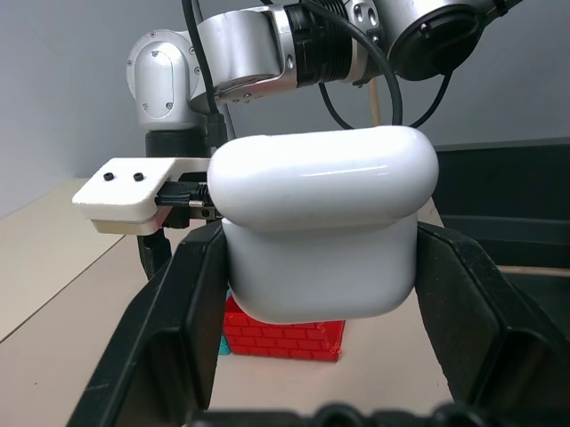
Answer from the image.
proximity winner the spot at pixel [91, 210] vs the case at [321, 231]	case at [321, 231]
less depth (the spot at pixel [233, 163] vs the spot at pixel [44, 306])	spot at pixel [233, 163]
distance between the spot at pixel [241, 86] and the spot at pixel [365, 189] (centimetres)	19
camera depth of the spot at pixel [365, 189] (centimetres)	7
